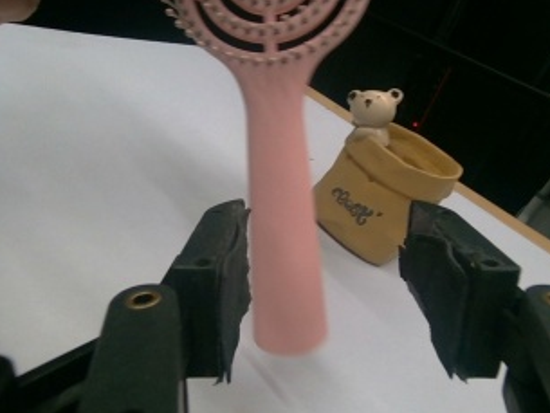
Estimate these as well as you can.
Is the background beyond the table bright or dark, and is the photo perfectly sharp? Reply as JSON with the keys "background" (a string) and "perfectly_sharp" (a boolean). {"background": "dark", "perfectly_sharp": false}
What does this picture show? A pink hairbrush is held upright between dark gripper fingers, with a tan sack-shaped container decorated with a small bear behind it on a white table.
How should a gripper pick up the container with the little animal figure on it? Grip the container's body gently and avoid pulling on the small figure at its rim.
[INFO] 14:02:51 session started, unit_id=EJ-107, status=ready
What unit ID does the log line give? EJ-107
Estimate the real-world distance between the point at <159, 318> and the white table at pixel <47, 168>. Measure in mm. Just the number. 225
